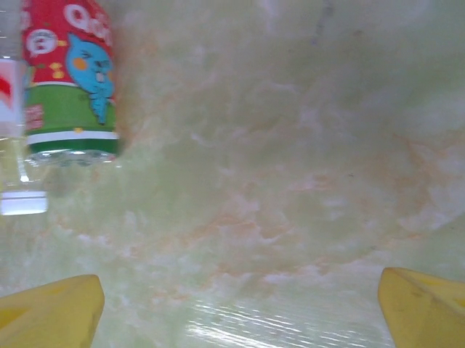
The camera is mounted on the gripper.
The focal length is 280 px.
If you cut the picture in two and binned the half with the red-and-green-labelled bottle at (69, 80), which half, left or right, did you bin?
Left.

With sorted(objs, key=lambda o: -o.x), would the red-and-green-labelled bottle at (69, 80) appear after or before a detection at the image's centre column?
After.

